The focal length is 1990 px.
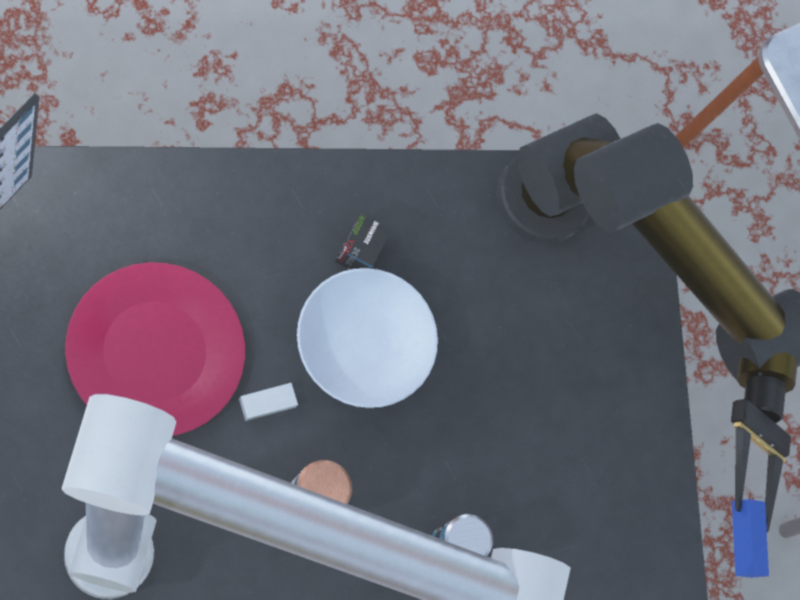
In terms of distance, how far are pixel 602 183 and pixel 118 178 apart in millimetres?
697

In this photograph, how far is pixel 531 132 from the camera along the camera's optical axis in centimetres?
365.5

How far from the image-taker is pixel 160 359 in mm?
2741

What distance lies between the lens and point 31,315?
107.20 inches

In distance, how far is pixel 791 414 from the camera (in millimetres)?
3624

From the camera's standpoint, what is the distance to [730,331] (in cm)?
280.1

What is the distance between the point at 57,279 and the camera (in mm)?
2743

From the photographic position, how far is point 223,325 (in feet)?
9.059

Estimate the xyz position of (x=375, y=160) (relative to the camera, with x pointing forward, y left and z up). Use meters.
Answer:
(2.882, 0.036, 0.202)

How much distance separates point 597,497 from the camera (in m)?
2.826

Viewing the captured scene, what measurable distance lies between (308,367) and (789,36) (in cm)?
108.2

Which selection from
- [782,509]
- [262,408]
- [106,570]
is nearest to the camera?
[106,570]

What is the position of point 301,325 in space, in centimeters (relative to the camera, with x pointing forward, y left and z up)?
(275.7, 13.7, -3.5)

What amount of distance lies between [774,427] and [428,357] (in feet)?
1.636

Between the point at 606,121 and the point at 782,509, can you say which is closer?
the point at 606,121

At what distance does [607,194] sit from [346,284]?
0.429 metres

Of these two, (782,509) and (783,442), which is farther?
(782,509)
